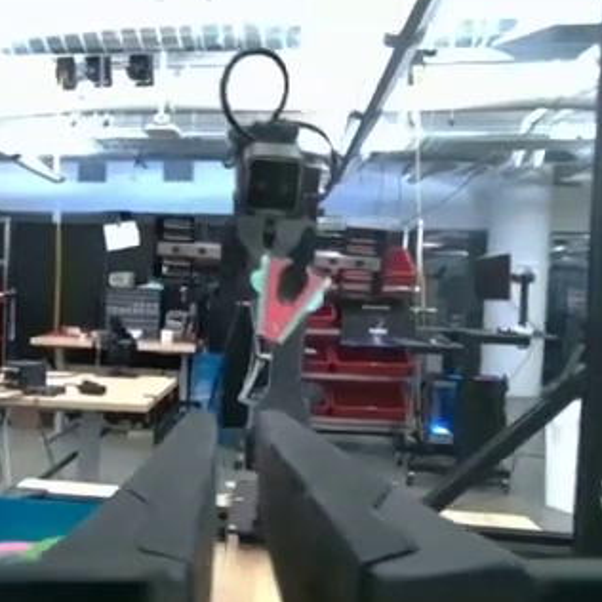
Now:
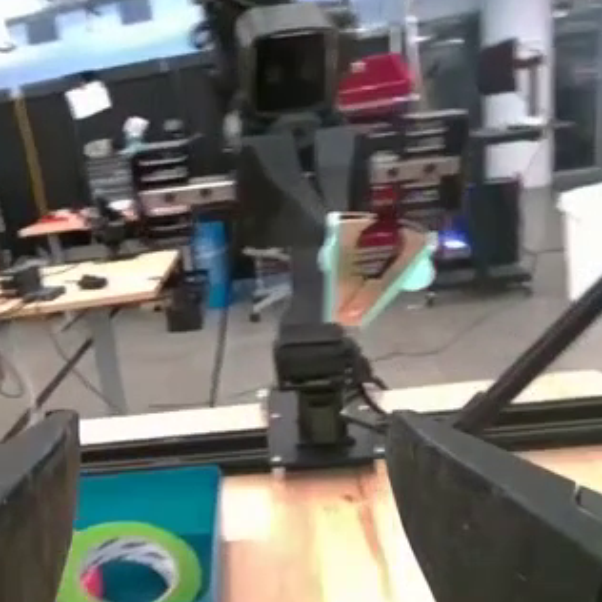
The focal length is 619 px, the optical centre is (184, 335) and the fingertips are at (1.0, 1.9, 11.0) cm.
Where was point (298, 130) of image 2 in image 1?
[269, 220]
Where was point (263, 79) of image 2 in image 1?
[254, 186]
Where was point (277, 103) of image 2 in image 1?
[260, 204]
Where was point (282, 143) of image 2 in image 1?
[256, 225]
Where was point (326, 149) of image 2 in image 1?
[284, 233]
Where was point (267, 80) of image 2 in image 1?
[256, 187]
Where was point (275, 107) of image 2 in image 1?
[258, 206]
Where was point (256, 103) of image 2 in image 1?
[246, 200]
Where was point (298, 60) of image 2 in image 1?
[279, 178]
